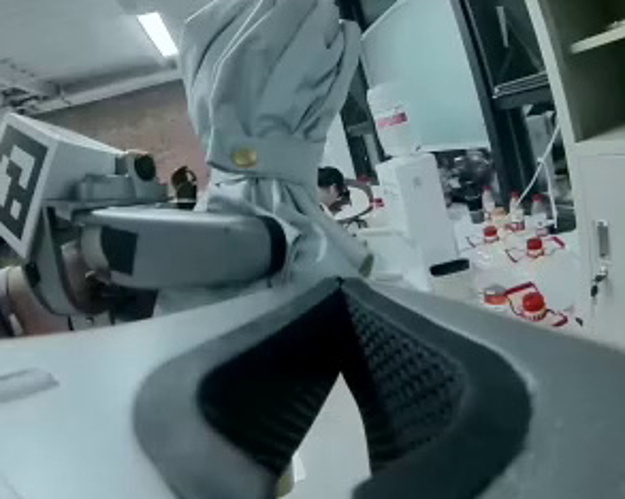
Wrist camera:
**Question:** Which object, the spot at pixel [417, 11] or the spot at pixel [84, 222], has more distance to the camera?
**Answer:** spot at pixel [417, 11]

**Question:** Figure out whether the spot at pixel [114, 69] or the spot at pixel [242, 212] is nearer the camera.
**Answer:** spot at pixel [242, 212]

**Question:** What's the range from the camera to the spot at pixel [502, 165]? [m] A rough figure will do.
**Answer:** 1.6

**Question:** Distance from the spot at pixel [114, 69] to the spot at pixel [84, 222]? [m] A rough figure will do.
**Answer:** 5.3

